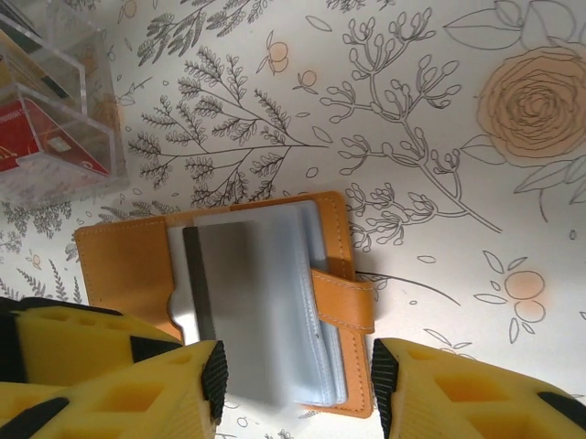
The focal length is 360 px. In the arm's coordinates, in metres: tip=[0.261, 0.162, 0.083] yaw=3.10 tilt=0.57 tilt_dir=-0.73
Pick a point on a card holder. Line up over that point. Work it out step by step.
Card holder: at (124, 258)
Where the gripper would land: (361, 295)
Error right in the picture: about -0.134 m
Error up in the picture: about 0.006 m
Picture right, in the arm's axes = (cos(yaw), sin(yaw)) = (cos(3.10), sin(3.10)) = (-0.999, 0.042)
Picture up, in the arm's axes = (-sin(yaw), cos(yaw)) = (-0.042, -0.999)
Move = error right * picture right + error up * picture up = -0.134 * (-0.999, 0.042) + 0.006 * (-0.042, -0.999) = (0.134, -0.012) m
Target = tip + move = (0.261, 0.162) + (0.134, -0.012) = (0.395, 0.150) m
Length of the move = sqrt(0.134^2 + (-0.012)^2) = 0.135 m
Lined up already (within 0.02 m)? 0.135 >= 0.02, so no
